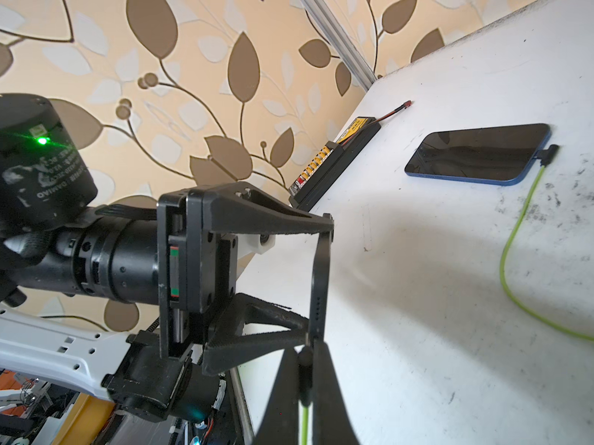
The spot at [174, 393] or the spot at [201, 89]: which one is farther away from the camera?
the spot at [201, 89]

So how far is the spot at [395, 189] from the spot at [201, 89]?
20.1 inches

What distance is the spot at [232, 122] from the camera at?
25.3 inches

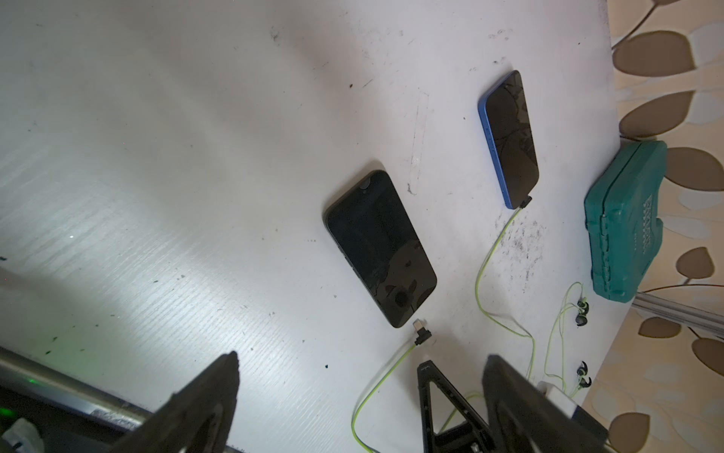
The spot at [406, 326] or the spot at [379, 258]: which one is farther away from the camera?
the spot at [406, 326]

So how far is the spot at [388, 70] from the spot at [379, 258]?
6.1 inches

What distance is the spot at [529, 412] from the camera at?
2.7 inches

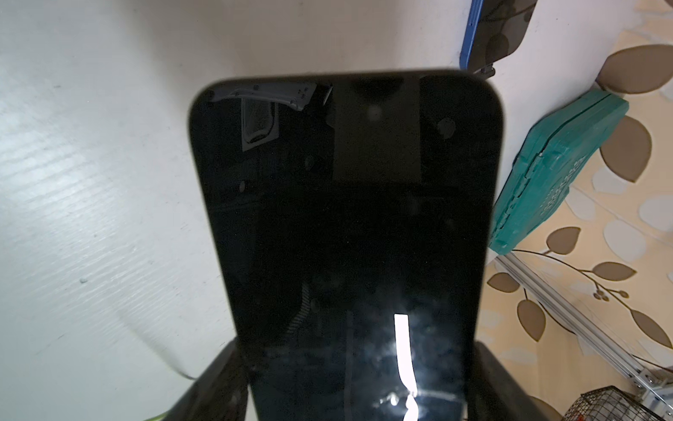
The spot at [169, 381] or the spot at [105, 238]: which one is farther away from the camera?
the spot at [169, 381]

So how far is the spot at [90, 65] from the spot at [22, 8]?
0.7 inches

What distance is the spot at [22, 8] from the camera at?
3.4 inches

